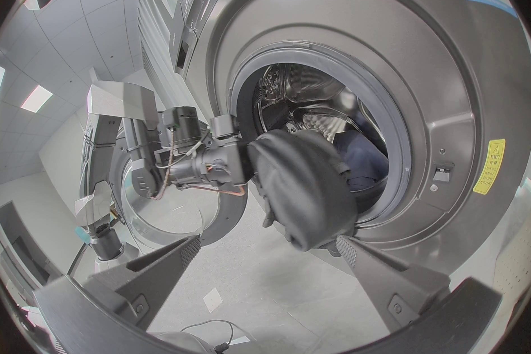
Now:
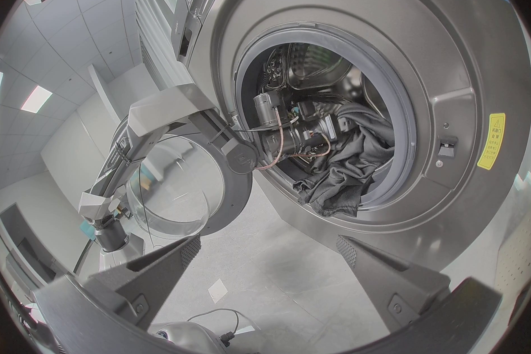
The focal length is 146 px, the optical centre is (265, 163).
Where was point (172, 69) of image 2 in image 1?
[172, 77]
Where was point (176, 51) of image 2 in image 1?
[174, 63]
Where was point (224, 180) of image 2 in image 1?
[219, 193]
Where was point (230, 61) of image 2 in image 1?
[225, 77]
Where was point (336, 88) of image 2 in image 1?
[333, 102]
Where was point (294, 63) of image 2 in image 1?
[291, 76]
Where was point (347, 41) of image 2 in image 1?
[342, 63]
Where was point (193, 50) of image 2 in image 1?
[190, 63]
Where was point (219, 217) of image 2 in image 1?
[214, 230]
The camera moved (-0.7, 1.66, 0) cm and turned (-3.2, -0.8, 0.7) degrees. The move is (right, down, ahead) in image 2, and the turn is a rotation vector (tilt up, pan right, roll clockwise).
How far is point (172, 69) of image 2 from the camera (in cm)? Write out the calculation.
Match in image 1: (172, 77)
Lens distortion: too large to triangulate
Depth: about 147.7 cm
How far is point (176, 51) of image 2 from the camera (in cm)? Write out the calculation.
Match in image 1: (174, 63)
Lens distortion: too large to triangulate
Depth: about 29.2 cm
